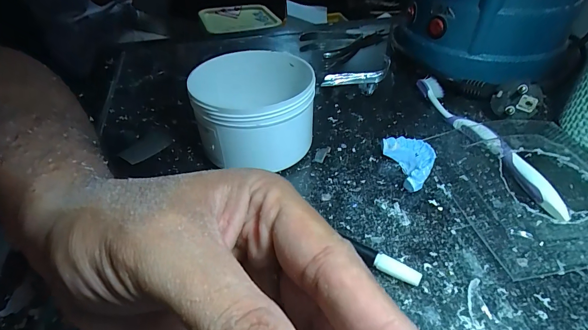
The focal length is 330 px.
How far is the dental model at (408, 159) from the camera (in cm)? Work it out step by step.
Edges: (409, 138), (409, 191)
True size parallel to the image plane ≈ 4.0 cm
Size in the image = 191 - 138 = 53 px
Distance = focal length * true size / size in the image = 330 * 4.0 / 53 = 24.9 cm
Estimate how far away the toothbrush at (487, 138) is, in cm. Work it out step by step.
Edges: (419, 79), (570, 217)
True size parallel to the image plane ≈ 16.9 cm
Size in the image = sqrt((570 - 419)^2 + (217 - 79)^2) = 205 px
Distance = focal length * true size / size in the image = 330 * 16.9 / 205 = 27.2 cm
